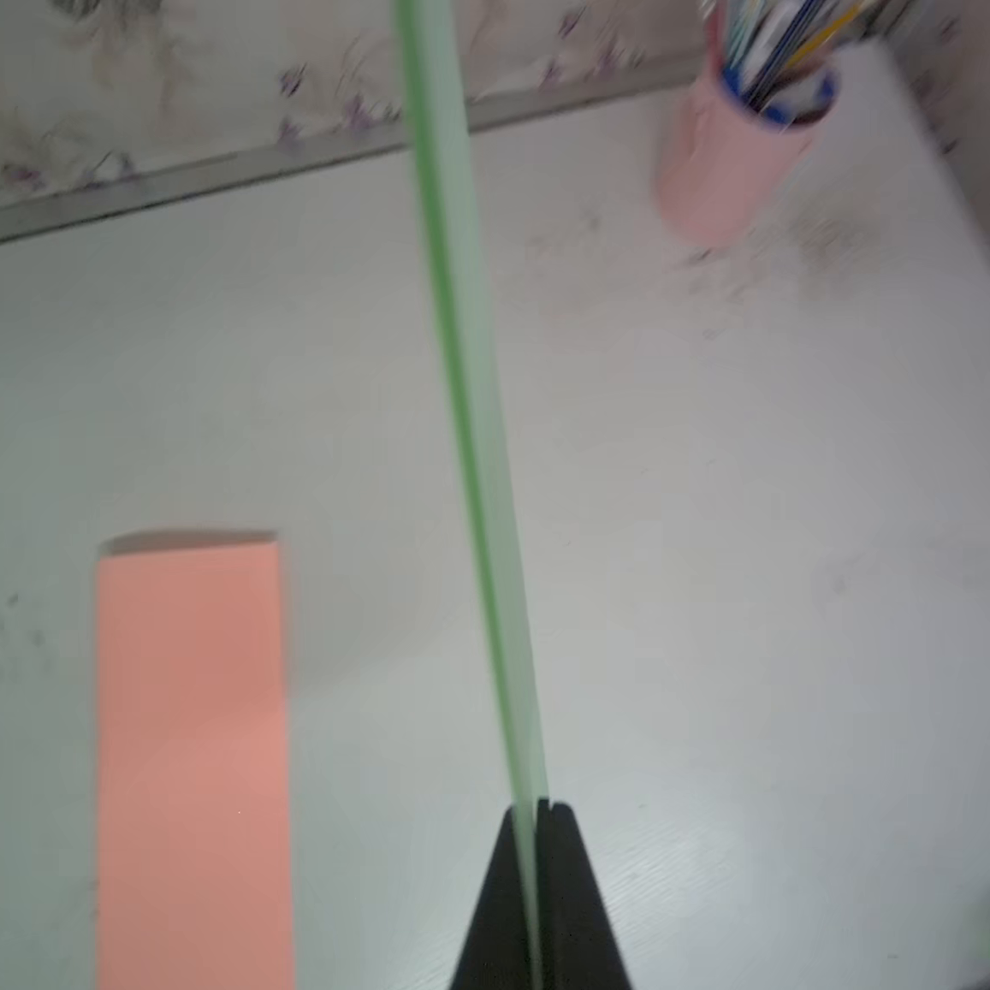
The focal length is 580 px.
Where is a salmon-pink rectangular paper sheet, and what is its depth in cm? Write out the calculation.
Position in the image: (195, 943)
Opposite edges: (98, 790), (286, 783)
Apparent size = sqrt((286 - 98)^2 + (790 - 783)^2) = 188 px
Actual size ≈ 11.0 cm
Distance from the camera = focal length * actual size / apparent size = 580 * 11.0 / 188 = 33.9 cm
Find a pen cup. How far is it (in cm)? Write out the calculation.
Position in the image: (732, 155)
Opposite edges: (683, 237), (752, 111)
Apparent size = sqrt((752 - 683)^2 + (237 - 111)^2) = 144 px
Actual size ≈ 10.7 cm
Distance from the camera = focal length * actual size / apparent size = 580 * 10.7 / 144 = 43.1 cm
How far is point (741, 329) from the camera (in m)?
0.475
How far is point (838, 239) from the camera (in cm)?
50.6
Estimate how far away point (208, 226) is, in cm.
42.8
